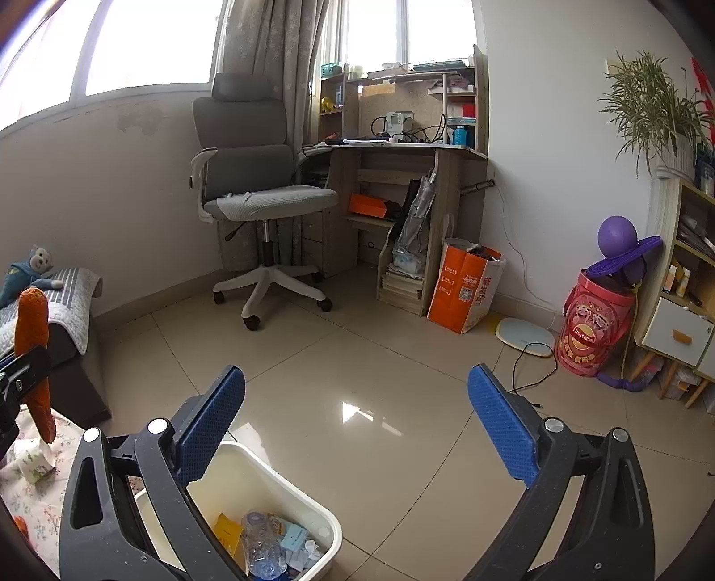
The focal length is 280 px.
distance camera to the spot at (391, 320)	1132 millimetres.
Distance (the spot at (351, 64), the spot at (424, 390))	1720 millimetres.
camera-to-spot at (314, 246) distance	1459 millimetres.
extra camera distance the spot at (351, 64) compared to the spot at (250, 315)	206 millimetres.
the spot at (378, 246) depth from viewpoint	1637 millimetres.
the spot at (521, 326) camera range	1058 millimetres.
